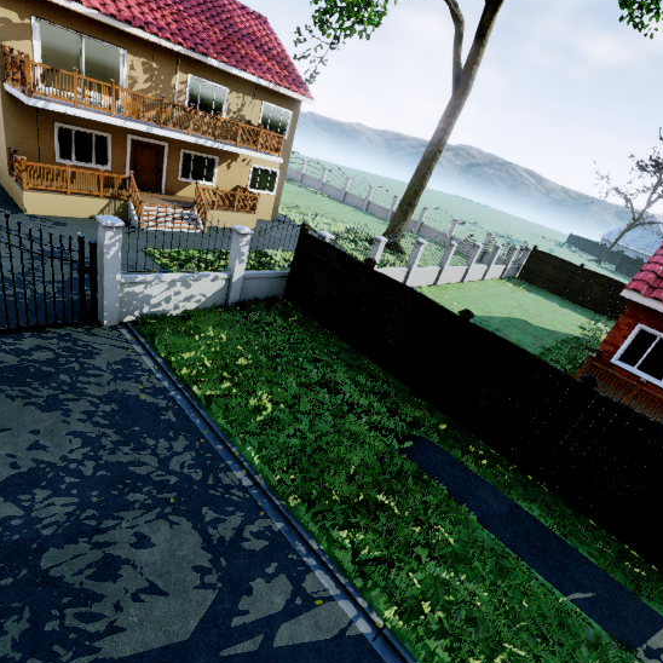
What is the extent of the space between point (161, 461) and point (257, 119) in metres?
19.2

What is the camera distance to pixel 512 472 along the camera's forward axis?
845 centimetres

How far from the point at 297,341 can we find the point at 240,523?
5.75 m

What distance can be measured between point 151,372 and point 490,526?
735cm

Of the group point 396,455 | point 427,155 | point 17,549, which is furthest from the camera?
point 427,155

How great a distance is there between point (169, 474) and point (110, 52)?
79.2 feet

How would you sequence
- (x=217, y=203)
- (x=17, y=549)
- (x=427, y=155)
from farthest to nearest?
(x=427, y=155) > (x=217, y=203) > (x=17, y=549)

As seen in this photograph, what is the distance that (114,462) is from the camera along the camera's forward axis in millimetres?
5960

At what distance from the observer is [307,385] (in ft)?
29.9

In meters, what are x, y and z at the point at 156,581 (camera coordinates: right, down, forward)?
(-2.18, 3.12, 4.65)

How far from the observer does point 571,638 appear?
547cm

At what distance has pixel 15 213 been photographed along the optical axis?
44.6 ft

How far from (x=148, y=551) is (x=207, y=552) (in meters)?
0.76

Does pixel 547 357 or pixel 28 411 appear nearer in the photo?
pixel 28 411

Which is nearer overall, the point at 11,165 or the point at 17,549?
the point at 17,549

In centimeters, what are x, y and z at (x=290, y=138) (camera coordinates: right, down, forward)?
(-228, -1077, 2227)

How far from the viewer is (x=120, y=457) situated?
607 cm

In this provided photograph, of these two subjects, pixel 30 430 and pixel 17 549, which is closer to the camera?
pixel 17 549

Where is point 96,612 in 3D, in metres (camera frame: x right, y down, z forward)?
(-2.66, 3.18, 4.19)

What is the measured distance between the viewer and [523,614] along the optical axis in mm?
5563

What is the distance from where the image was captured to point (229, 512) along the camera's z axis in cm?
578

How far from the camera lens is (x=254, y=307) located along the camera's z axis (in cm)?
1226

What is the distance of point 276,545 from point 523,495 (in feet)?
17.5
